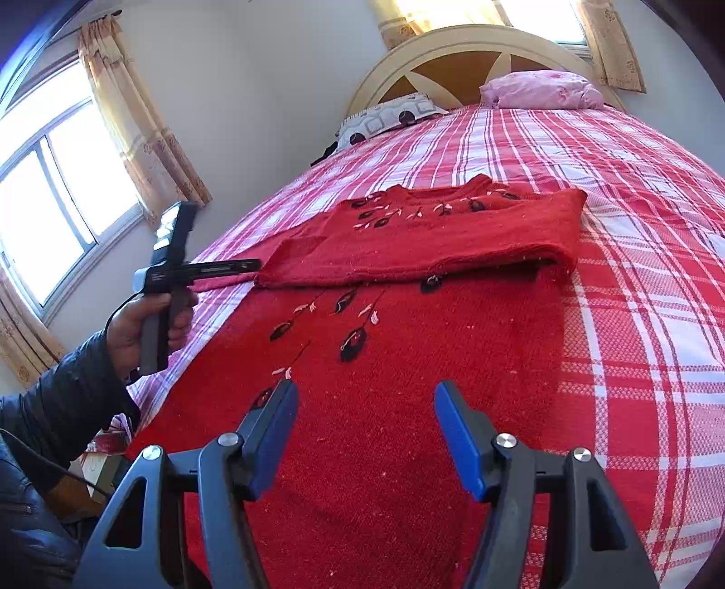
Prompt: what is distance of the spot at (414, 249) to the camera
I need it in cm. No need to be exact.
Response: 27 centimetres

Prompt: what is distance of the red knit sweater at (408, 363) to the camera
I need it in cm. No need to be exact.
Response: 17 centimetres

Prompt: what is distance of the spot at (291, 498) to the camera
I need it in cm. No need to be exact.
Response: 13 centimetres

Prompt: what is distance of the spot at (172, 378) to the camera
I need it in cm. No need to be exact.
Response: 30 centimetres

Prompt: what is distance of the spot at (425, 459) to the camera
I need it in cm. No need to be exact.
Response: 12 centimetres

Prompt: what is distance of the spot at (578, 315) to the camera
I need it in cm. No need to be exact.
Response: 14 centimetres

